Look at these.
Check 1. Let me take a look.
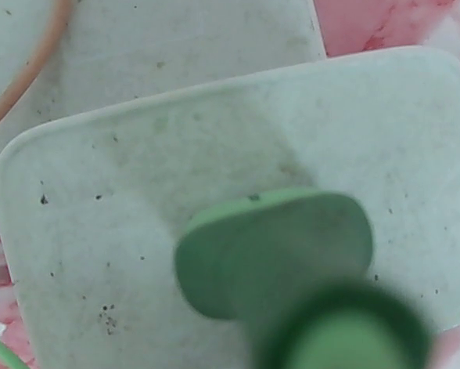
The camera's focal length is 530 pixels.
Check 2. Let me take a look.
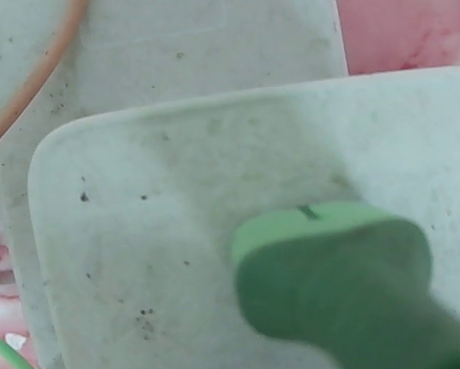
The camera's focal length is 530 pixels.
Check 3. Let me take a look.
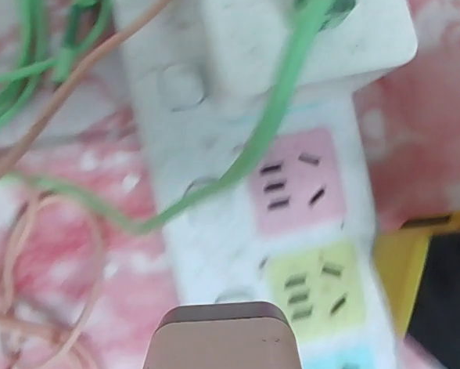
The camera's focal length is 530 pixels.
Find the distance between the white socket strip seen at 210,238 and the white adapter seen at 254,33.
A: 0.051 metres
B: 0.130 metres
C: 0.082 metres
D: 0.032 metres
C: 0.082 metres
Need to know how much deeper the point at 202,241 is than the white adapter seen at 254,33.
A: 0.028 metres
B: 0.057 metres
B: 0.057 metres
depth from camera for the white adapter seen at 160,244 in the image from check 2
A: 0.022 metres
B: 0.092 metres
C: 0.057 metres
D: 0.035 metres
C: 0.057 metres
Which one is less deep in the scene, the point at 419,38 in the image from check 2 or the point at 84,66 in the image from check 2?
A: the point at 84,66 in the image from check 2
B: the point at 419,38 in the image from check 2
A: the point at 84,66 in the image from check 2
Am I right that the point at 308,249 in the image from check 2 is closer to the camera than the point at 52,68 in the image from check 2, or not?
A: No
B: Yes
B: Yes
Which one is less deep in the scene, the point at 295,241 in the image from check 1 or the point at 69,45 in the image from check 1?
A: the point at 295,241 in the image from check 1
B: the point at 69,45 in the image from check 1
A: the point at 295,241 in the image from check 1
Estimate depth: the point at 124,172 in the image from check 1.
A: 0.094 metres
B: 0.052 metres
B: 0.052 metres
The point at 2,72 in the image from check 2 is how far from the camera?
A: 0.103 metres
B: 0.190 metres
A: 0.103 metres
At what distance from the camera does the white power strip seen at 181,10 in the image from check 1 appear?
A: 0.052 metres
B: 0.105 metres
B: 0.105 metres
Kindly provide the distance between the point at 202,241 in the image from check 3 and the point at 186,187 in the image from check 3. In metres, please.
0.020 metres
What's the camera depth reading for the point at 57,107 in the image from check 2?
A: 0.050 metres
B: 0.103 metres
B: 0.103 metres
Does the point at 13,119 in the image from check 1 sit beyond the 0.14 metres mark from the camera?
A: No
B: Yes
A: No
